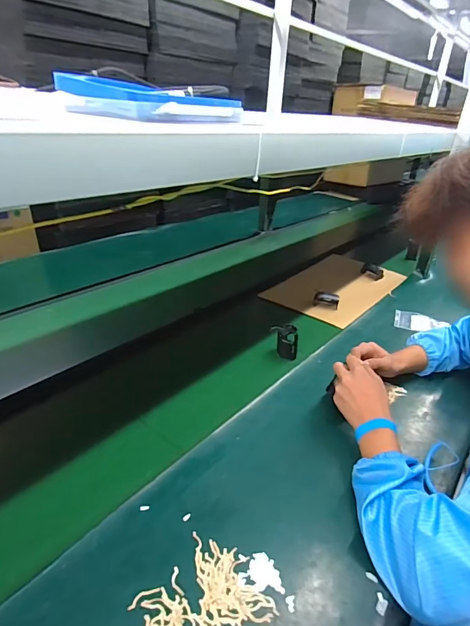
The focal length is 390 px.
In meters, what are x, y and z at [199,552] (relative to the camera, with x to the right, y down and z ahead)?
(-0.044, 0.305, 0.480)

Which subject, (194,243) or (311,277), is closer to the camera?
(311,277)

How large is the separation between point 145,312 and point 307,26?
5.376 ft

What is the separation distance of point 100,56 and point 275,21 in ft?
1.962

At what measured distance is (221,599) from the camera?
0.433 meters

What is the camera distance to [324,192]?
2.503m

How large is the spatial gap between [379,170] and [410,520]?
7.511 ft

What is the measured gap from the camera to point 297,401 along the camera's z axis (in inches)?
28.88

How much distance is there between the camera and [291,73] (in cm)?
194.6

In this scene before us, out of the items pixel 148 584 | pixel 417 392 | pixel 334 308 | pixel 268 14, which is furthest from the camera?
pixel 268 14

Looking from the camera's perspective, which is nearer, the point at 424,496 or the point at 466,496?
the point at 466,496

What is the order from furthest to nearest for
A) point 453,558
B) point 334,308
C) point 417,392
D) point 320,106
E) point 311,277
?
point 320,106, point 311,277, point 334,308, point 417,392, point 453,558

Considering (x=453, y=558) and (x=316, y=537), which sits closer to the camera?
(x=453, y=558)

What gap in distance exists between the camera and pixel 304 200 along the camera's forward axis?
2.418 m

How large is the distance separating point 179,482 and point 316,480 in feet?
0.703

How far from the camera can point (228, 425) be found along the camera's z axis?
2.159 feet

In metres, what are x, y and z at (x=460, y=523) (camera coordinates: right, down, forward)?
(0.253, 0.236, 0.412)

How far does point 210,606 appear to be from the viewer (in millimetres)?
426

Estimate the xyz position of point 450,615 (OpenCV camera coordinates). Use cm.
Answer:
(23.7, 33.4, 39.8)

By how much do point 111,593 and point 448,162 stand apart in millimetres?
684

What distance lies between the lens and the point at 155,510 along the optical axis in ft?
1.718

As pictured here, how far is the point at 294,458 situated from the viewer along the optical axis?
2.068 feet

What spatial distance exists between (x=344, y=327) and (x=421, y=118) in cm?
141.5
